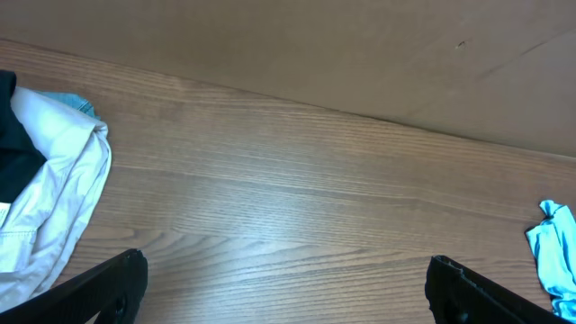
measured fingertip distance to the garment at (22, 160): 35.8 centimeters
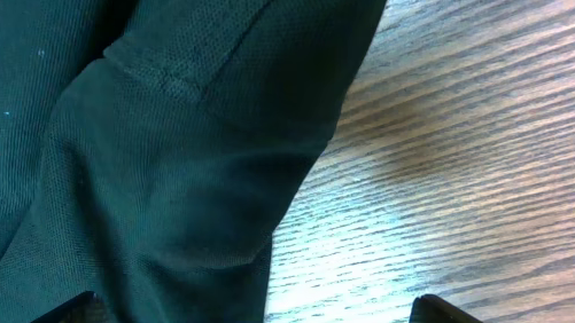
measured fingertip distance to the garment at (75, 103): 9.6 centimeters
